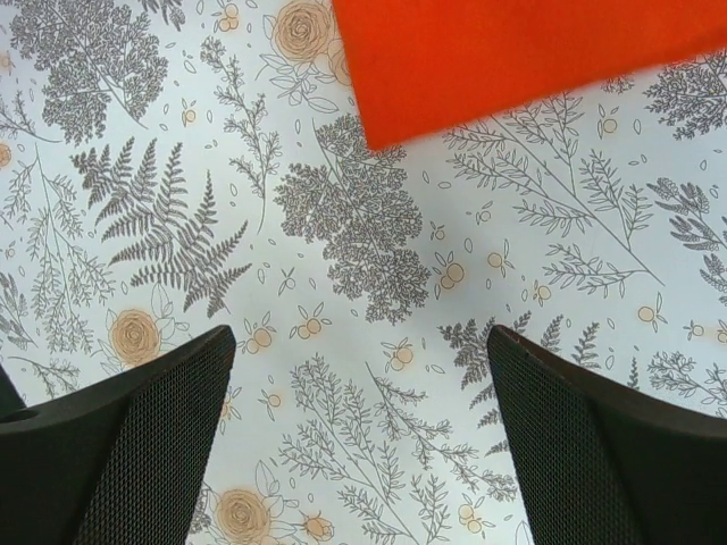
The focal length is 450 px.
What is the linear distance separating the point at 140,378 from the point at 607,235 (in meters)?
0.245

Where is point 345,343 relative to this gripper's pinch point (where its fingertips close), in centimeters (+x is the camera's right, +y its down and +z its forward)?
(-1.0, 2.3, 13.6)

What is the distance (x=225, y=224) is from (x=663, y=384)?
282 mm

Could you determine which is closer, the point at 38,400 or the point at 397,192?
the point at 397,192

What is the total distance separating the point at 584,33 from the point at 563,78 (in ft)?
0.082

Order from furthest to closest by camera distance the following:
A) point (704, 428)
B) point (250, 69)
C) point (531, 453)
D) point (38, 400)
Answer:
point (38, 400) > point (250, 69) > point (531, 453) > point (704, 428)

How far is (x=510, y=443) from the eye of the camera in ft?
0.416

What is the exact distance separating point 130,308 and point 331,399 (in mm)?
158

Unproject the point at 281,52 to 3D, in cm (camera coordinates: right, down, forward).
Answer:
(-5.3, -14.3, 28.2)

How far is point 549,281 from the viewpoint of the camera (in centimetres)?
25.8

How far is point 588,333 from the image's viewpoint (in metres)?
0.255

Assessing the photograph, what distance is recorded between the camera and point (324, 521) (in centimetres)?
29.7

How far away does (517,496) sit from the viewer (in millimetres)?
270

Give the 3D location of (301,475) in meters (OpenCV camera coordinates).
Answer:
(-0.042, 0.132, 0.298)

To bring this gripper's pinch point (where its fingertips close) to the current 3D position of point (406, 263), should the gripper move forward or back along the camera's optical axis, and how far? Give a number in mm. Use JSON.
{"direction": "forward", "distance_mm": 125}

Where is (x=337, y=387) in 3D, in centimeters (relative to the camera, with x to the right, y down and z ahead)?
(-1.7, 7.1, 28.8)

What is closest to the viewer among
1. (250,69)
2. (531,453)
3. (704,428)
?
(704,428)

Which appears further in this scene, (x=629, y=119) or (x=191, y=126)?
(x=191, y=126)

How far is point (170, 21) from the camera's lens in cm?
29.6

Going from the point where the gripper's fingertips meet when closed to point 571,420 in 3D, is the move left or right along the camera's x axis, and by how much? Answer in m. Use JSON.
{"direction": "right", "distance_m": 0.043}

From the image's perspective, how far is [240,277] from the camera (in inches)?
11.70

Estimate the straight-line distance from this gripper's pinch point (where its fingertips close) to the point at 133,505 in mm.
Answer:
81

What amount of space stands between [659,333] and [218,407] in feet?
0.783

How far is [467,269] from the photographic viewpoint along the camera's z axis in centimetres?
26.7

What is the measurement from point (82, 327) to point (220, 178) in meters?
0.155

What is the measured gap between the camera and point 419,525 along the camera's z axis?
0.930 ft
